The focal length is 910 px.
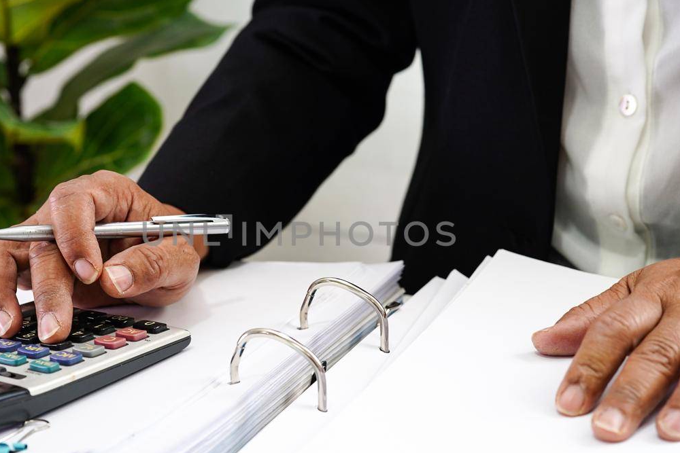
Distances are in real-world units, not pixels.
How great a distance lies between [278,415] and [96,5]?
43.6 inches

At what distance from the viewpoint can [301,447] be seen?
46cm

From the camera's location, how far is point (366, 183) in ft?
5.41

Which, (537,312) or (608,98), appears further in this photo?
(608,98)

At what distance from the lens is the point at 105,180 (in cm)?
76

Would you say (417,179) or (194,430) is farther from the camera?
(417,179)

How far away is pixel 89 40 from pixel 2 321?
99cm

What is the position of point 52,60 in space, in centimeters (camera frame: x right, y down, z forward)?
(-49, -28, 153)

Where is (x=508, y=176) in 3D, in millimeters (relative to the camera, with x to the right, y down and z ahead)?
(169, -51, 922)

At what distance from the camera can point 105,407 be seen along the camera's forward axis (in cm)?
53

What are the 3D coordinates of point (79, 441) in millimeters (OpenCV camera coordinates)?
(-139, 115, 480)

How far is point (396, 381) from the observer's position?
0.54m

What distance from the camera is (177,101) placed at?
1.80 m

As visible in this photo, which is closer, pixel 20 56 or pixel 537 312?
pixel 537 312

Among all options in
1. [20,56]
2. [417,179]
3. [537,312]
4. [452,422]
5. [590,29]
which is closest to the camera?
[452,422]

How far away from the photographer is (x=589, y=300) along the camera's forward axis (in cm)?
61

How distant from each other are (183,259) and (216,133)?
218mm

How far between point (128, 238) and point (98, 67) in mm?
816

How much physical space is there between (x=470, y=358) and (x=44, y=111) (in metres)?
1.21

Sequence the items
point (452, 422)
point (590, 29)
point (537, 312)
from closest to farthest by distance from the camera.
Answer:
point (452, 422) → point (537, 312) → point (590, 29)

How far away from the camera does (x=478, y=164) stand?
95cm

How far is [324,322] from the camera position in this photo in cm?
69

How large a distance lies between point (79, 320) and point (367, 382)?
21 cm
